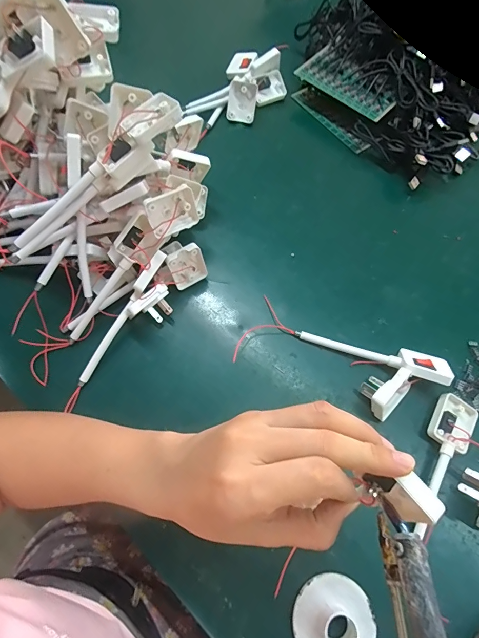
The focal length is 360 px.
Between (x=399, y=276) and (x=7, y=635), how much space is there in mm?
434

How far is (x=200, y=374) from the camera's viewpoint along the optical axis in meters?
0.37

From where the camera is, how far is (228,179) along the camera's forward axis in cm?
46.7

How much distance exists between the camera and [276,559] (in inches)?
11.94

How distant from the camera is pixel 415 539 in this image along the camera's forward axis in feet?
0.54

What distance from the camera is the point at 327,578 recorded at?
0.30 meters

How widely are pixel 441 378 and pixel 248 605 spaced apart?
26.3 cm

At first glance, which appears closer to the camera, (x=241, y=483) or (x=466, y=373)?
(x=241, y=483)

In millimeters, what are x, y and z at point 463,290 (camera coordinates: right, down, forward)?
(255, -33, 407)

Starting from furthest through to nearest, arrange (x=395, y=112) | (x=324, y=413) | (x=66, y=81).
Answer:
1. (x=395, y=112)
2. (x=66, y=81)
3. (x=324, y=413)

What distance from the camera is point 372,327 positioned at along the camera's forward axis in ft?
1.29

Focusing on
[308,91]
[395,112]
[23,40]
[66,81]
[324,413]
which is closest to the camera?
[324,413]

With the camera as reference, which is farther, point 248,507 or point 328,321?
point 328,321

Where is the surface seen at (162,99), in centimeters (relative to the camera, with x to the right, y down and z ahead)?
(-6.6, -18.7, 30.3)

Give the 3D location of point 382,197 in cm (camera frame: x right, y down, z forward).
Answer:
(18.2, -15.5, 45.4)

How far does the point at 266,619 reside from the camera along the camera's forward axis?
0.29m

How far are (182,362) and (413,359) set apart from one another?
0.23m

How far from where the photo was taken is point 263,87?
500mm

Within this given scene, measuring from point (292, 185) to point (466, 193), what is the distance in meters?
0.23

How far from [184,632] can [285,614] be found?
134mm

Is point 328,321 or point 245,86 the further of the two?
point 245,86

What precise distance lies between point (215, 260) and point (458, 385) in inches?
11.50

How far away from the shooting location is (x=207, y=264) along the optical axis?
415mm
